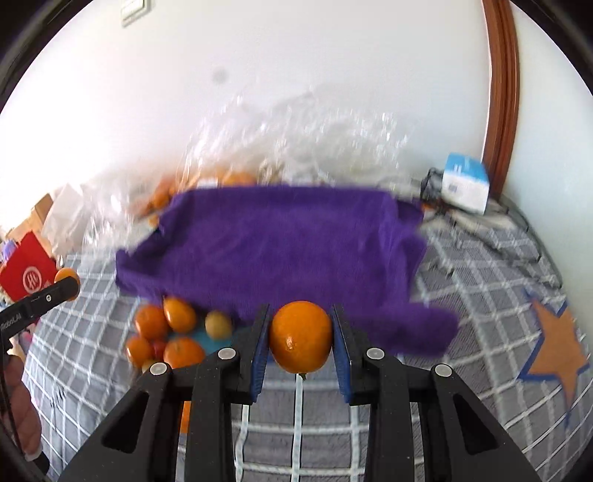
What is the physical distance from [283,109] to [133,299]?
0.397 m

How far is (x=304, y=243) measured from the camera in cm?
27.9

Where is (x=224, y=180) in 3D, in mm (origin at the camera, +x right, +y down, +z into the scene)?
(-134, -127, 371)

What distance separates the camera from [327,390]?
0.157m

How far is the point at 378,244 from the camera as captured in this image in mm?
263

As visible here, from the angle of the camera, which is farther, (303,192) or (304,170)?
(304,170)

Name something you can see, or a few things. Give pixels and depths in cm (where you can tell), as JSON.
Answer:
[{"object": "red box", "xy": [28, 273]}, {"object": "purple towel", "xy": [274, 245], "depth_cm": 28.1}]

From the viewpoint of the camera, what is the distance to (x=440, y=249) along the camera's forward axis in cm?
24.6

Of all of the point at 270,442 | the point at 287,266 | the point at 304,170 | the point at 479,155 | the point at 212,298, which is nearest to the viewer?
the point at 270,442

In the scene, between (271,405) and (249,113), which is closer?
(271,405)

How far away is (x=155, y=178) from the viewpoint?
393 mm

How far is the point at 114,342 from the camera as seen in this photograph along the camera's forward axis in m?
0.189

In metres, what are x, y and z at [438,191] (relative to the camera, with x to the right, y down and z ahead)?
(0.252, -0.112, 0.352)

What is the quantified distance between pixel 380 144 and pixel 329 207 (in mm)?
154

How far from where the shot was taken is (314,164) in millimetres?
348

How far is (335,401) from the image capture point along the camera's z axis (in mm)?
149

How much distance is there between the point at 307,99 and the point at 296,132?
7.3 centimetres

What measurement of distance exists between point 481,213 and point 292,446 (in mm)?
422
